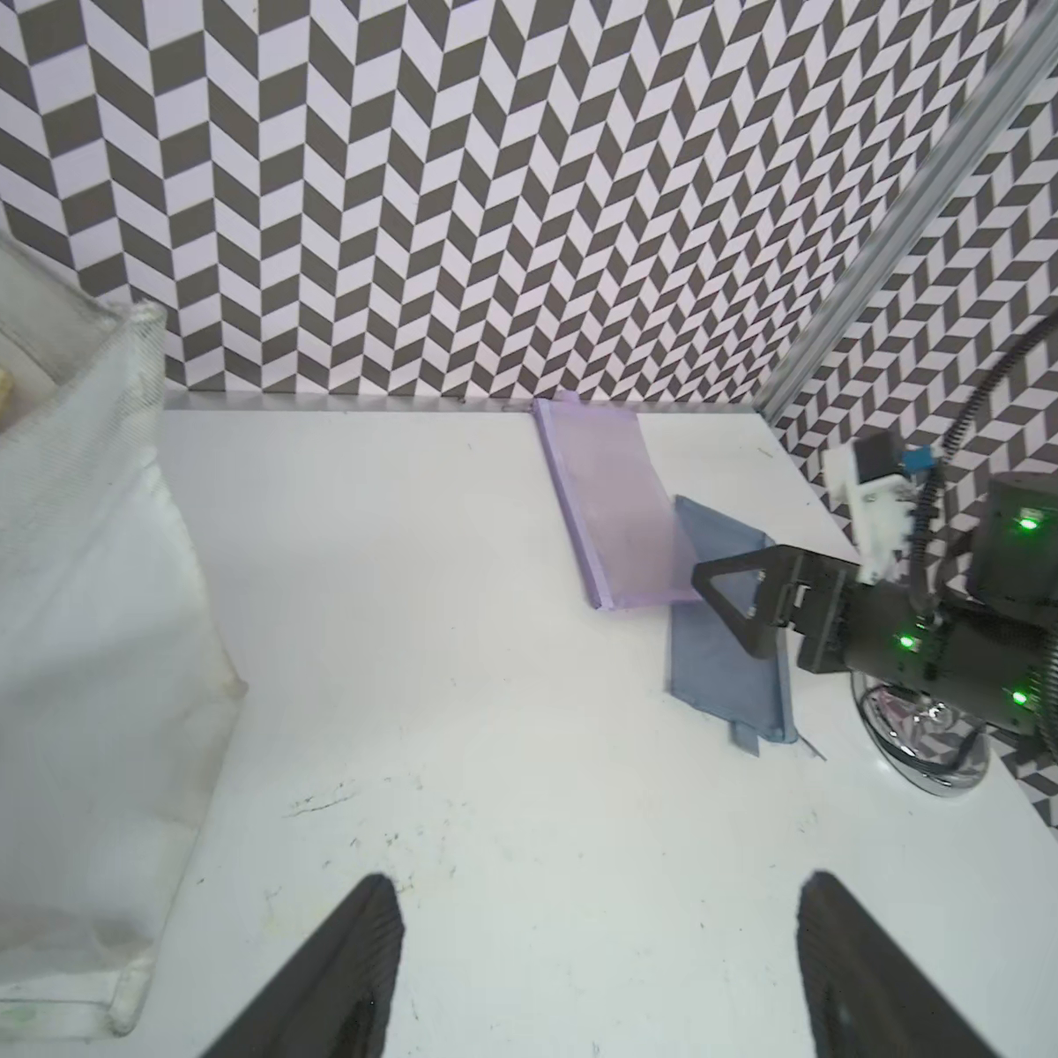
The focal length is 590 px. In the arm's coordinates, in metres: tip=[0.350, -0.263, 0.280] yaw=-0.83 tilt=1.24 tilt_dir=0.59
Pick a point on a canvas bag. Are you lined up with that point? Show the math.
Canvas bag: pixel (42, 595)
Going straight down, the gripper lands at: (321, 1038)
Gap right in the picture ~ -0.111 m
Gap up in the picture ~ 0.065 m
Picture right, in the arm's axes = (cos(yaw), sin(yaw)) = (cos(-0.83), sin(-0.83)) = (0.675, -0.738)
Picture up, in the arm's axes = (-sin(yaw), cos(yaw)) = (0.738, 0.675)
Move = gap right * picture right + gap up * picture up = -0.111 * (0.675, -0.738) + 0.065 * (0.738, 0.675) = (-0.027, 0.126) m
New position = tip + move = (0.350, -0.263) + (-0.027, 0.126) = (0.323, -0.137) m
Length of the move = sqrt((-0.027)**2 + 0.126**2) = 0.129 m
Lined up (within 0.02 m)? 0.129 >= 0.02, so no
